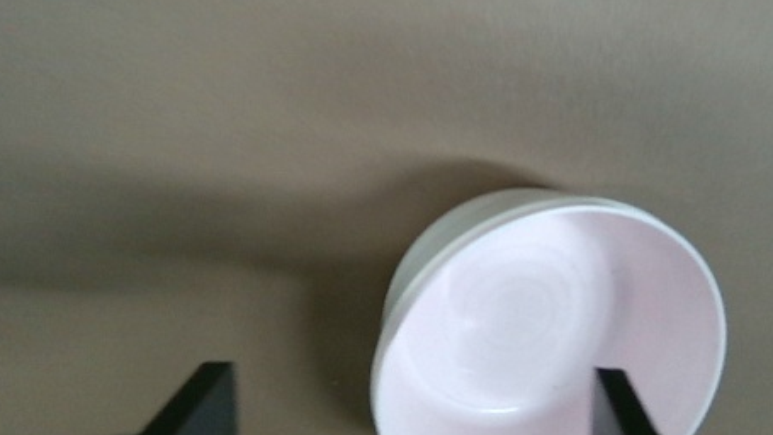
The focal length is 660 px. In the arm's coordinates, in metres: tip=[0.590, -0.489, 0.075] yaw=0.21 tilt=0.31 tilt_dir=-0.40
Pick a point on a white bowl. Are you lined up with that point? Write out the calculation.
White bowl: at (417, 265)
Where the gripper would land: (382, 314)
Error right in the picture ≈ 0.010 m
Error up in the picture ≈ 0.020 m
Picture right, in the arm's axes = (cos(yaw), sin(yaw)) = (cos(0.21), sin(0.21)) = (0.978, 0.208)
Picture up, in the arm's axes = (-sin(yaw), cos(yaw)) = (-0.208, 0.978)
Move = error right × picture right + error up × picture up = 0.010 × (0.978, 0.208) + 0.020 × (-0.208, 0.978) = (0.006, 0.022) m
Target = tip + move = (0.590, -0.489) + (0.006, 0.022) = (0.596, -0.467) m
Length of the move = √(0.006² + 0.022²) = 0.023 m
Lined up (within 0.02 m)? 0.023 ≥ 0.02, so no
